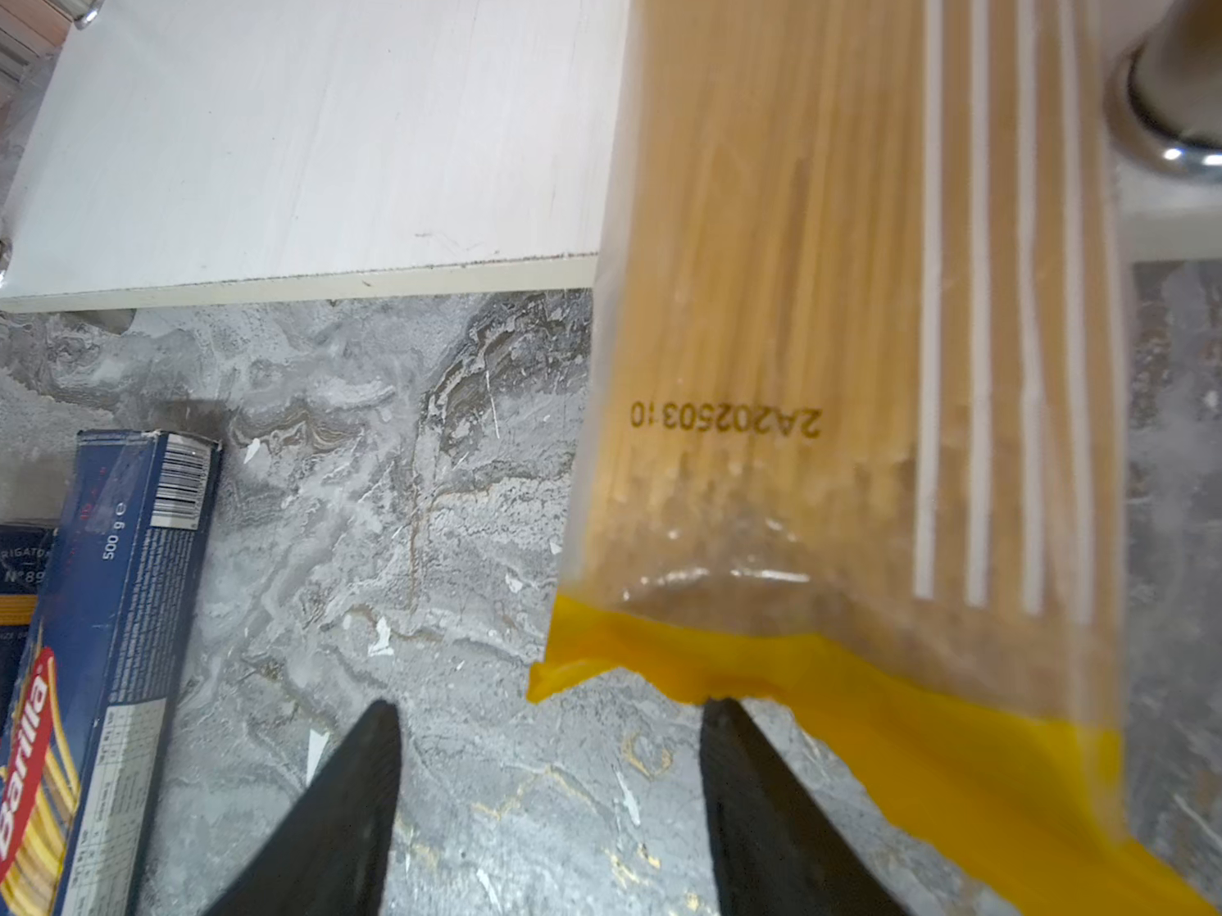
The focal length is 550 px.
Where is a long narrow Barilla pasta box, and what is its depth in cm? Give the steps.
Position in the image: (73, 791)
Edges: (22, 664), (173, 695)
Size in the image = sqrt((173 - 22)^2 + (695 - 664)^2) = 154 px
True size ≈ 6.5 cm
Depth = focal length * true size / size in the image = 550 * 6.5 / 154 = 23.2 cm
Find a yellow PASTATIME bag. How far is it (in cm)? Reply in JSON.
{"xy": [849, 511], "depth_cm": 7.2}
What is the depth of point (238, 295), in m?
0.208
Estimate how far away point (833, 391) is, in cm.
7.6
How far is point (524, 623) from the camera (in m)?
0.187
